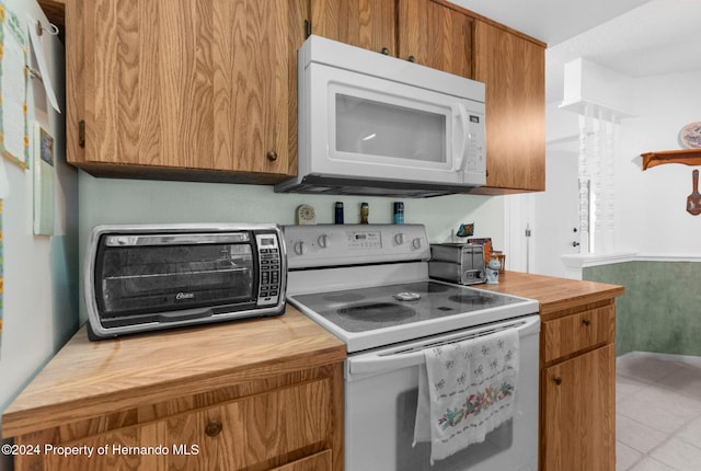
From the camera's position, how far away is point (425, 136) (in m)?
1.40

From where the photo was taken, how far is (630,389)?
2.57 meters

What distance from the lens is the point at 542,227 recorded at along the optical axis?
12.1 ft

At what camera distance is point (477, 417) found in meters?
1.05

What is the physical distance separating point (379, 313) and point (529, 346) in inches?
22.8

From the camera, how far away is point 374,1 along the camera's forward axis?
1361 mm

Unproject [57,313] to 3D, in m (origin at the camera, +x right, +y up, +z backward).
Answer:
(-0.82, -0.22, -0.95)

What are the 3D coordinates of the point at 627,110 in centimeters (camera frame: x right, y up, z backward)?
(248, 113, -305)

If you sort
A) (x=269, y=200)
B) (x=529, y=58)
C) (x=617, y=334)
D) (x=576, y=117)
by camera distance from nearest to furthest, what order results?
(x=269, y=200)
(x=529, y=58)
(x=617, y=334)
(x=576, y=117)

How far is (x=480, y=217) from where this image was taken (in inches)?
82.2

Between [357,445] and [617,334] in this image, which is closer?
[357,445]

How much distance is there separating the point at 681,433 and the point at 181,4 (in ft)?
10.7

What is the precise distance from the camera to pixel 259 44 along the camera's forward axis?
1130 millimetres

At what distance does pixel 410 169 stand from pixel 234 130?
652 millimetres

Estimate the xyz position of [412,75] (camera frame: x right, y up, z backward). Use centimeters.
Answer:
(24, 62, -132)

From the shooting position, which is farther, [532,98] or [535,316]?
[532,98]

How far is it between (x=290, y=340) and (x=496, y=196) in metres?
1.71

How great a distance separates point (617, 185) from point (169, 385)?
390 centimetres

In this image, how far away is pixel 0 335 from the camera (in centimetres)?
62

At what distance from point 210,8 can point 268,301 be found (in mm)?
938

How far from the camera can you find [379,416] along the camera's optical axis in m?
0.92

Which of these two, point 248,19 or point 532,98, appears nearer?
point 248,19

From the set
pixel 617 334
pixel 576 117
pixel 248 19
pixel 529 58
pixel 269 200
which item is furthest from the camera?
pixel 576 117
